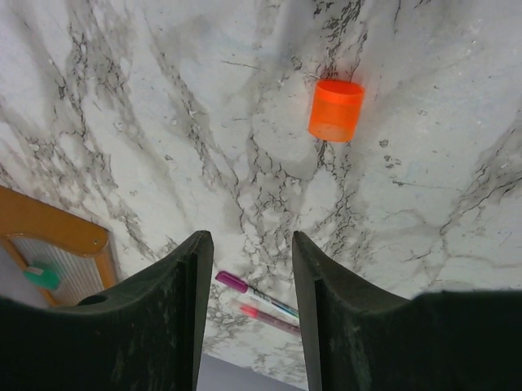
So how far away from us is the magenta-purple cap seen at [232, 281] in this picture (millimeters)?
around 392 mm

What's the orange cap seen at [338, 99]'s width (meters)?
around 0.025 m

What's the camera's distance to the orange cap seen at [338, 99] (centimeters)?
around 16.7 cm

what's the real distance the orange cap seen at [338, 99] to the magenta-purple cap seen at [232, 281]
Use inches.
around 11.2 in

